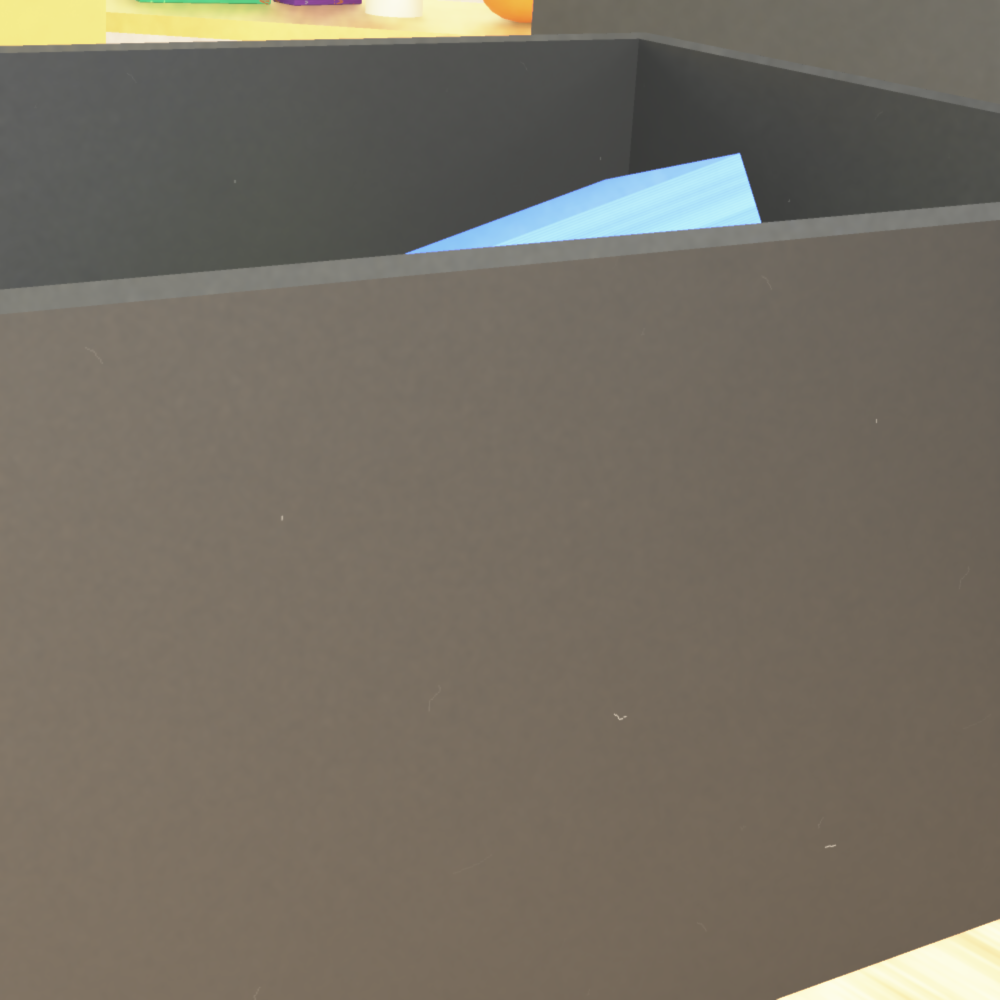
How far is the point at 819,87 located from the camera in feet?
1.497

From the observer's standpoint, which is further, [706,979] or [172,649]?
[706,979]

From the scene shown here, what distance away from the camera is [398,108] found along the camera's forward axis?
47.0 centimetres

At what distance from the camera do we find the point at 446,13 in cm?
179.3

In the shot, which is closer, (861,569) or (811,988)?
(861,569)

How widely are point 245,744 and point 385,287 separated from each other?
0.057 meters

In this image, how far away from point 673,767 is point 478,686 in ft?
0.131

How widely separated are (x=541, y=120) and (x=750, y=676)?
0.717ft

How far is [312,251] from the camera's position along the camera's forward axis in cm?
46.8

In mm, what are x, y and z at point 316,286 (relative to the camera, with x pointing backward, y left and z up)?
(-246, 21, 24)

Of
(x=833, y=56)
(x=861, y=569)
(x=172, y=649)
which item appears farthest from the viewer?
(x=833, y=56)

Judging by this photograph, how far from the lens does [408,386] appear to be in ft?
0.844

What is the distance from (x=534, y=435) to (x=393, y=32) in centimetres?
143.1

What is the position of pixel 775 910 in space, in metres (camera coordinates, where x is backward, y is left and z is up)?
(-0.326, -0.042, -0.062)

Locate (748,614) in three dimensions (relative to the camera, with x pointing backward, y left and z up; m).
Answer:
(-0.303, -0.035, -0.016)

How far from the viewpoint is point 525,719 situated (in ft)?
0.933

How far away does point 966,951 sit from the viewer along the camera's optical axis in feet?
1.149

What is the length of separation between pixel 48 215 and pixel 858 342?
0.636 ft

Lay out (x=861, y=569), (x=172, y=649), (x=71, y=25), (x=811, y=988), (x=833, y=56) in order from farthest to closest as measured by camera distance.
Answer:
(x=71, y=25) → (x=833, y=56) → (x=811, y=988) → (x=861, y=569) → (x=172, y=649)

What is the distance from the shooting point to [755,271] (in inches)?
11.20

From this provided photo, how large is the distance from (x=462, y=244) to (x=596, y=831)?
10.0cm

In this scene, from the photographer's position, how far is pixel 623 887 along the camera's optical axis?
305mm
